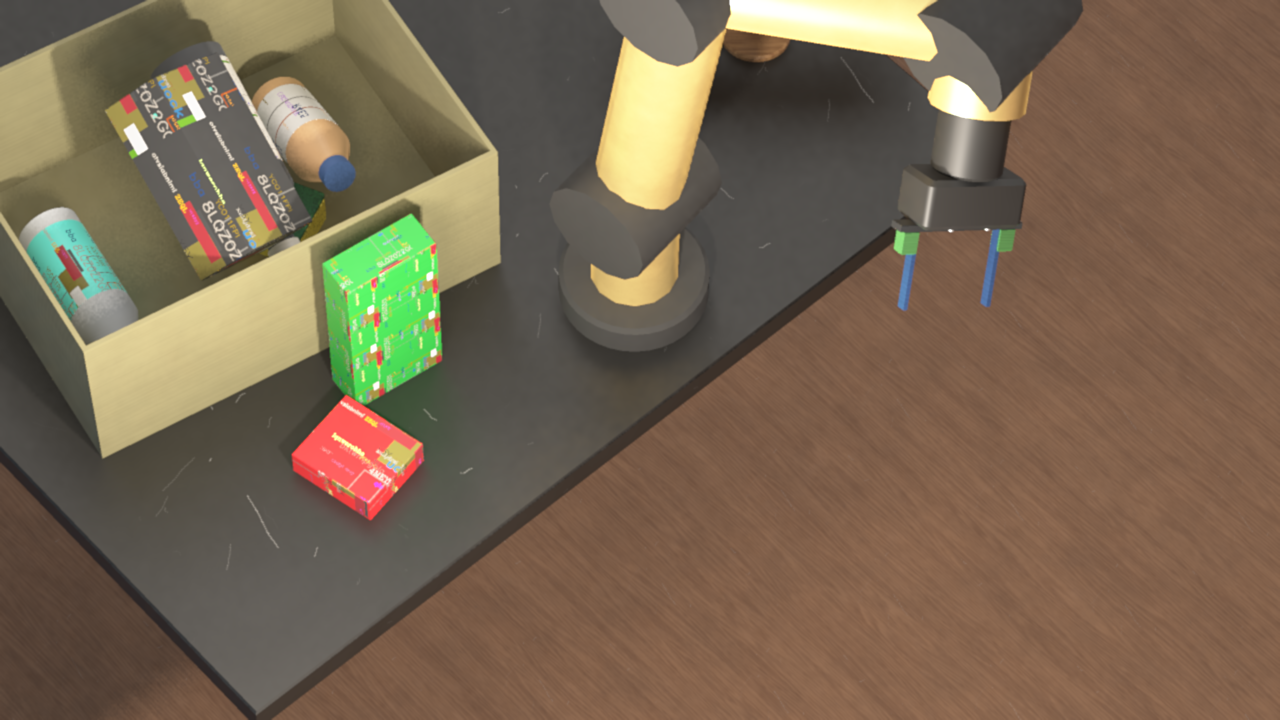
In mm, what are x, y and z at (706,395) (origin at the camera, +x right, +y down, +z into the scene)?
(71, 38, 4484)

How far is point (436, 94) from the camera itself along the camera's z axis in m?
3.714

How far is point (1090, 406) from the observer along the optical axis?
4484mm

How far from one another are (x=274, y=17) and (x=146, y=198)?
0.202 meters

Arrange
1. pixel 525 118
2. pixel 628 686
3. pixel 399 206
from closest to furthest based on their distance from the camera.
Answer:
pixel 399 206
pixel 525 118
pixel 628 686

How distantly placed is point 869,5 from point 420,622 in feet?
4.025

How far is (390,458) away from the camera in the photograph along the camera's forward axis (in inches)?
143.42

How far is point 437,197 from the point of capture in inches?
143.62

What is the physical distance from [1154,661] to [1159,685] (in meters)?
0.028

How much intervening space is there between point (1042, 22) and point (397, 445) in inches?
27.80

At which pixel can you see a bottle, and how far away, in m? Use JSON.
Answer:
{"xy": [304, 133], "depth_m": 3.752}

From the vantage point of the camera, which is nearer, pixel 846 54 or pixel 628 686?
pixel 846 54

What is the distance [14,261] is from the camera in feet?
11.890

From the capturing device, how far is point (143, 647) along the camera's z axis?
431.1 centimetres

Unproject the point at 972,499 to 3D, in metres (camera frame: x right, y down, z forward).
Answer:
(0.347, 0.146, 4.419)

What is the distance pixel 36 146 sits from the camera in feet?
12.453

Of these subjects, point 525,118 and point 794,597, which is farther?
point 794,597

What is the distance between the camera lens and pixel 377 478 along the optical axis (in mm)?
3632
